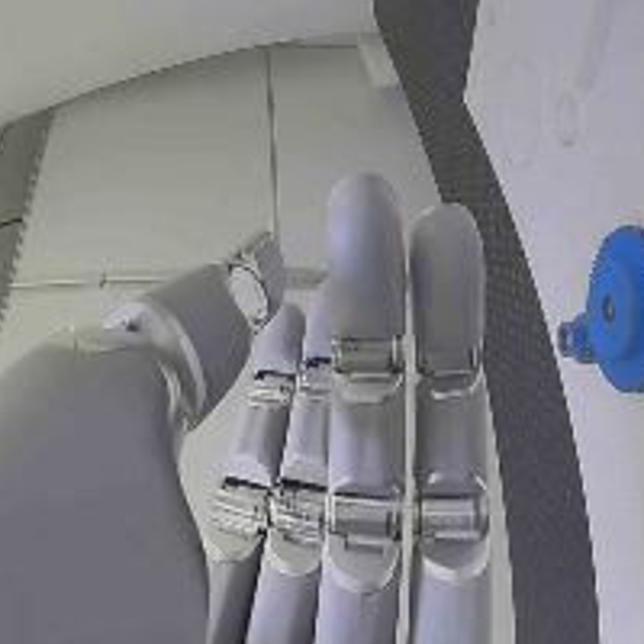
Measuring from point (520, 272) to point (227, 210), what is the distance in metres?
1.08

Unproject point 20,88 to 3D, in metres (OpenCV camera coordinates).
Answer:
(-0.870, -0.636, 1.090)

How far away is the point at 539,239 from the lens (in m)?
0.29

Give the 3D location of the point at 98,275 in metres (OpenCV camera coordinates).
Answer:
(-0.646, -0.128, 1.173)

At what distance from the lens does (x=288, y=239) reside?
125.7cm

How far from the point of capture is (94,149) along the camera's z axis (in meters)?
1.39

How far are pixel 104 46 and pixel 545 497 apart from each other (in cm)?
135.0

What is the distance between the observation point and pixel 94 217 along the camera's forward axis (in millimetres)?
1265

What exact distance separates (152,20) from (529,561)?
1306mm

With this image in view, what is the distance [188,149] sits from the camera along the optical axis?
1403 millimetres

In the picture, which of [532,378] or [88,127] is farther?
[88,127]

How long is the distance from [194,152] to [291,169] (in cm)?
32.3

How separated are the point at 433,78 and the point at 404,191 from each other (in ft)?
3.04

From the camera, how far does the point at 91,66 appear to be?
1138 mm

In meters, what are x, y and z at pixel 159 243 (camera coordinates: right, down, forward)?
(-0.468, -0.198, 1.233)

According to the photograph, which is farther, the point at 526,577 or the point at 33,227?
the point at 33,227

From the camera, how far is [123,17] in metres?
1.07

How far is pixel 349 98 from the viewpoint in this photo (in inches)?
61.24

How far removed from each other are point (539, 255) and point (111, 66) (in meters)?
1.29

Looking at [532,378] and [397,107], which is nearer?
[532,378]

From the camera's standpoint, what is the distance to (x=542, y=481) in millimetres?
302
